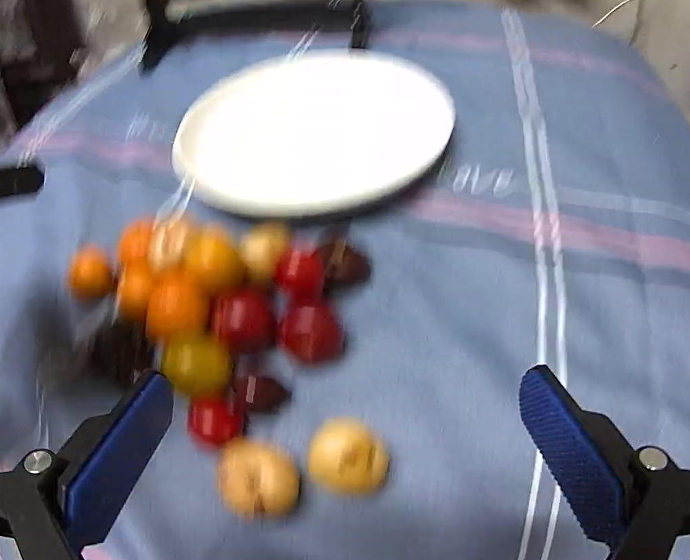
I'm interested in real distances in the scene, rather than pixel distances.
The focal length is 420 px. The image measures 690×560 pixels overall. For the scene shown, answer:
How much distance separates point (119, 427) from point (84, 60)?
1597 mm

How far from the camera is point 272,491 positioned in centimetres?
17.9

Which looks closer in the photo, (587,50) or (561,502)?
(561,502)

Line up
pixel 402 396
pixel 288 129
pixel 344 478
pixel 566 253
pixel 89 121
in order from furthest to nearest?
pixel 89 121
pixel 288 129
pixel 566 253
pixel 402 396
pixel 344 478

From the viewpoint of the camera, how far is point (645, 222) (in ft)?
0.91

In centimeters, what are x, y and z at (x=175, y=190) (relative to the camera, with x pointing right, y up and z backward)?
(-15.6, 8.0, -35.6)

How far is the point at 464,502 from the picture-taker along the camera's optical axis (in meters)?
0.19

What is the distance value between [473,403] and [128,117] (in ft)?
1.63

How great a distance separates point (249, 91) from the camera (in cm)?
41.6

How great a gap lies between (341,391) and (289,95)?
33.0 cm

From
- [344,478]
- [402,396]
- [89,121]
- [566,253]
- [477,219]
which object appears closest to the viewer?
[344,478]

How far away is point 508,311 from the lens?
254mm

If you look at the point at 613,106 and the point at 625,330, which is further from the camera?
the point at 613,106

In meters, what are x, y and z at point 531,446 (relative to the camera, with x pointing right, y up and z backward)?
(0.100, -0.092, -0.200)

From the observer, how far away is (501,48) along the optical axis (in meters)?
0.47

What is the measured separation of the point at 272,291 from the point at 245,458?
0.11 meters

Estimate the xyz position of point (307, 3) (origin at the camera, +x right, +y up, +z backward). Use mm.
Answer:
(-56, 397, -508)

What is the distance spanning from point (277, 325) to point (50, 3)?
1.72 meters

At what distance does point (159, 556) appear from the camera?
0.17 metres

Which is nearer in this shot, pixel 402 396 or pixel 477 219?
pixel 402 396

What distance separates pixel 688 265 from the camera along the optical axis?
248 millimetres

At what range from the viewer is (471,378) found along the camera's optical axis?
230 mm

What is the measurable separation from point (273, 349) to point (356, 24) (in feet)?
1.49
